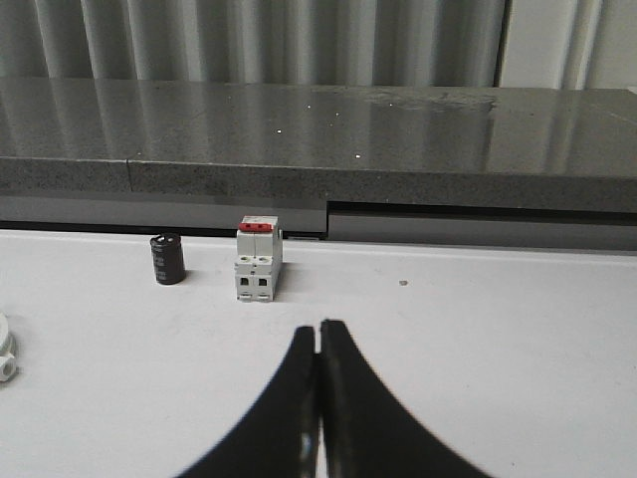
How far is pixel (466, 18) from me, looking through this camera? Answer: 1017 mm
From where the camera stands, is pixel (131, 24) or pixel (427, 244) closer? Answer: Pixel (427, 244)
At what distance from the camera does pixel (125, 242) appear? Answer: 591 mm
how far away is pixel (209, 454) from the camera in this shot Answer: 66 mm
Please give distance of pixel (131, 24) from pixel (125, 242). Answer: 663 mm
